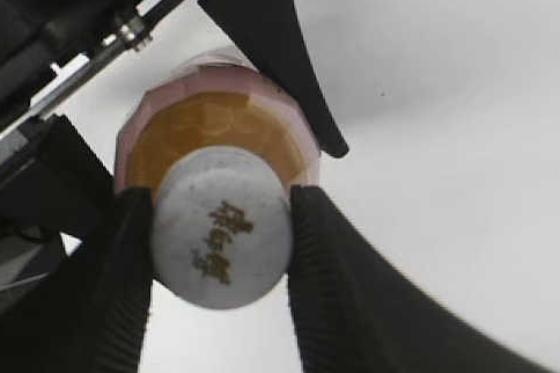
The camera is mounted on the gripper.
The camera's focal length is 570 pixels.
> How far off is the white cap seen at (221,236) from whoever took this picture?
Roughly 4.3 in.
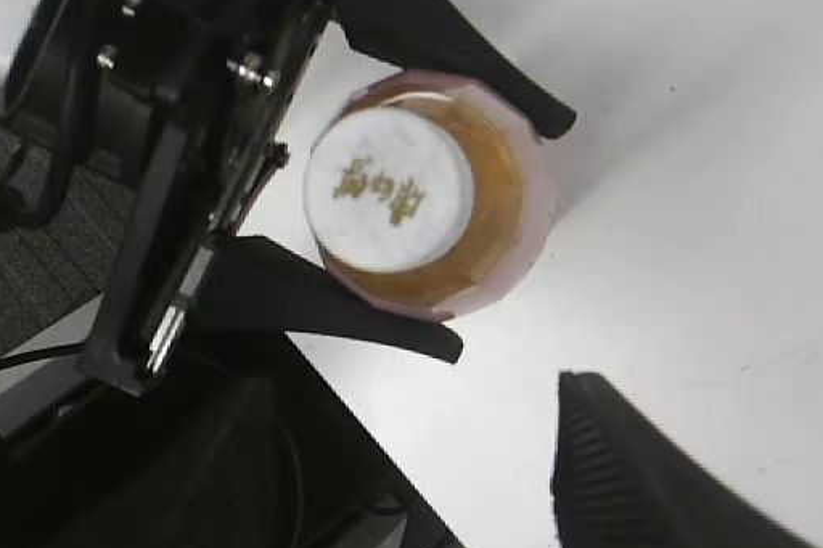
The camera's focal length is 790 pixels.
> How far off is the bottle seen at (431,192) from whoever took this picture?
Roughly 5.5 in.
